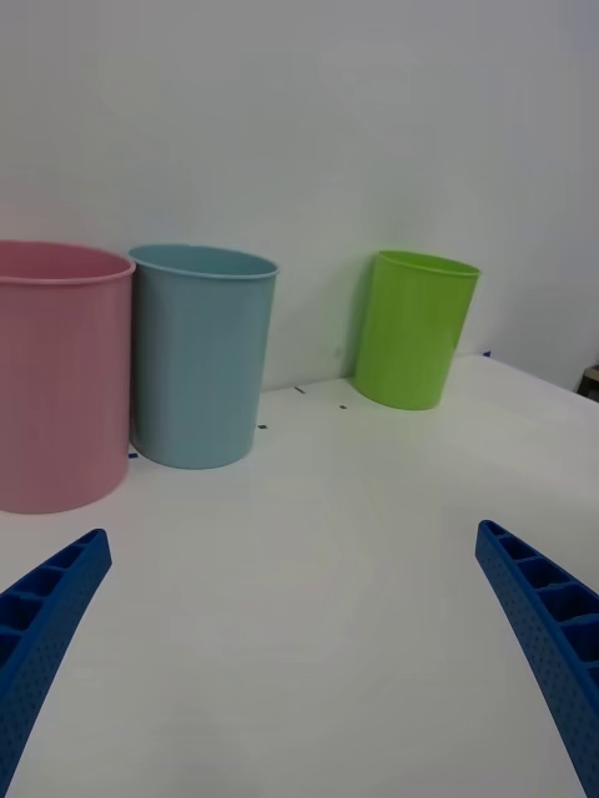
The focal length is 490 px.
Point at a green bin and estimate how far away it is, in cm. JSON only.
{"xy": [411, 331], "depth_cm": 73.6}
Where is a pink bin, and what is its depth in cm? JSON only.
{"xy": [58, 374], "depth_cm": 40.7}
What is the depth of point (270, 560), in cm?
44.6
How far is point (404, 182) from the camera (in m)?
0.752
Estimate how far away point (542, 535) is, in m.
0.534
